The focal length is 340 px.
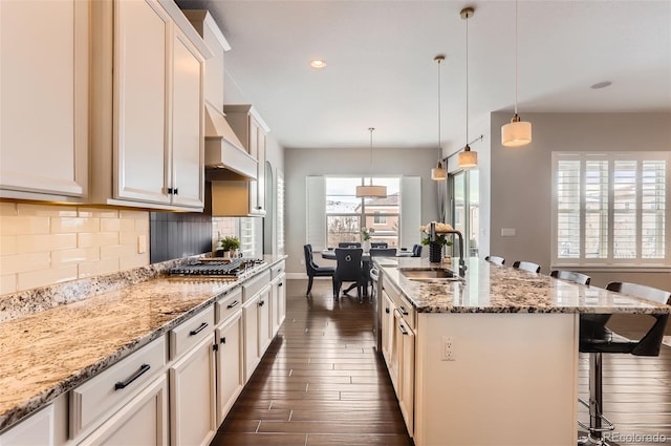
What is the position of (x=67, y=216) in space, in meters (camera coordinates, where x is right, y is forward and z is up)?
(-1.26, 1.61, 0.03)

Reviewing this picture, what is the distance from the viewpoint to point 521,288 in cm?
212

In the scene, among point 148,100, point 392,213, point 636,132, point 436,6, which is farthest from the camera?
point 392,213

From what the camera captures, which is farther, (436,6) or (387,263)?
(387,263)

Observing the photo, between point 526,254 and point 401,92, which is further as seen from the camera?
point 526,254

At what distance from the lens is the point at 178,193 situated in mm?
1940

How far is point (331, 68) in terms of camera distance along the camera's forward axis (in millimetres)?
3572

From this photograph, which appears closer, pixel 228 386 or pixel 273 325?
pixel 228 386

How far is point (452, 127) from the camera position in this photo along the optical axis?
5.93 metres

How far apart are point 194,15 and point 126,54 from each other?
50.2 inches

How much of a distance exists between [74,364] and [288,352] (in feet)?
8.48

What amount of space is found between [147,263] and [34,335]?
3.67 ft

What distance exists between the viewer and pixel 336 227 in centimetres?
771

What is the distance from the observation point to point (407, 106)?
15.8 feet

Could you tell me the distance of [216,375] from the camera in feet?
6.21

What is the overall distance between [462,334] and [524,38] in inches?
108

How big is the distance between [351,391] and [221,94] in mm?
2625

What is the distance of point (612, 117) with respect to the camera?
5.07 m

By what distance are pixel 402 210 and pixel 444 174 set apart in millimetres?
2924

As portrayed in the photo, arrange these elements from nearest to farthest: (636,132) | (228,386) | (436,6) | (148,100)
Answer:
(148,100) < (228,386) < (436,6) < (636,132)

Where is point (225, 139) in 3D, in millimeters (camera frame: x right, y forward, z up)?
(-772, 2408, 591)

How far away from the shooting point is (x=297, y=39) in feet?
9.78

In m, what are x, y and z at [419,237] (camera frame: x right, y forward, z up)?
(1.86, 7.52, -0.32)
